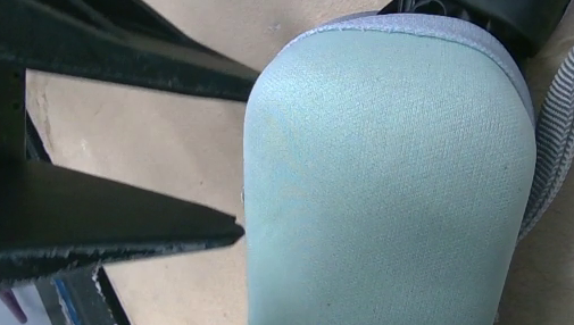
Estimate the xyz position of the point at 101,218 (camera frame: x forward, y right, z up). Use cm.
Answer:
(14.9, -5.1, -1.6)

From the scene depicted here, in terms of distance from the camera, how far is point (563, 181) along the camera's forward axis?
0.350 ft

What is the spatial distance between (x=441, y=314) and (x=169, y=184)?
0.658 ft

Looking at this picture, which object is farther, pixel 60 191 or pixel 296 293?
pixel 60 191

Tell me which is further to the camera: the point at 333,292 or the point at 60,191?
the point at 60,191

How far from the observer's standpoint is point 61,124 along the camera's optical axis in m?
0.379

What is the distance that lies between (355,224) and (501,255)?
3.1 centimetres

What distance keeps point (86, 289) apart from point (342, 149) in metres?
0.340

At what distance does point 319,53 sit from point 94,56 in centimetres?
5.2

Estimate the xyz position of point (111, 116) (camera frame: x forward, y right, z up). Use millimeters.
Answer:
(315, -101, 26)

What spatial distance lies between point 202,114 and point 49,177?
0.084 meters

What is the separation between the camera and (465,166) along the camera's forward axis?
0.086 m

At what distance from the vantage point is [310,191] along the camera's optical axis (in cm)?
9.7

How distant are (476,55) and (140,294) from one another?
28.5 centimetres

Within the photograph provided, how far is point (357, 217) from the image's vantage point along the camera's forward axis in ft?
0.308

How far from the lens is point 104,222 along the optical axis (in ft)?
0.484

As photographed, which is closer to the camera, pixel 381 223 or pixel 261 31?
pixel 381 223

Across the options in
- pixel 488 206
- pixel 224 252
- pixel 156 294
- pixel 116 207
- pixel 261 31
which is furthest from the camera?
pixel 156 294

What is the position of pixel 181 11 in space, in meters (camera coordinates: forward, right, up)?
(0.242, -0.046, 0.068)

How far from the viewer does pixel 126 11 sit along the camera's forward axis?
0.150 metres

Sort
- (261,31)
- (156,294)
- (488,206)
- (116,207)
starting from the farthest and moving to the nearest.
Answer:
(156,294) > (261,31) > (116,207) > (488,206)

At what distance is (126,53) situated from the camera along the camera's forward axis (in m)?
0.121

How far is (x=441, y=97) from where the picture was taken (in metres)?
0.087
